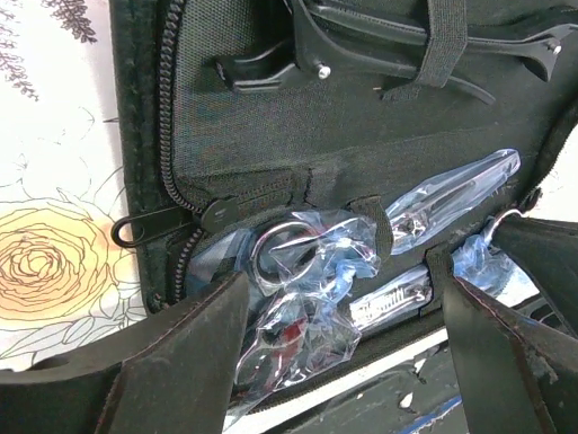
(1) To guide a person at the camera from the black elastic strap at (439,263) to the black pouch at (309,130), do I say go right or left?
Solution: left
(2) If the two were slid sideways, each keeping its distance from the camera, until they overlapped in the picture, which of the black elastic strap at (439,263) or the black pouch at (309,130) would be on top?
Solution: the black pouch
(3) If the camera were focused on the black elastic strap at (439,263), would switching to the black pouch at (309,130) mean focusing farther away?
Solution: no
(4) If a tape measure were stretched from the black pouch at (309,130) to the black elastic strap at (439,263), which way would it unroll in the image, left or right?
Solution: right
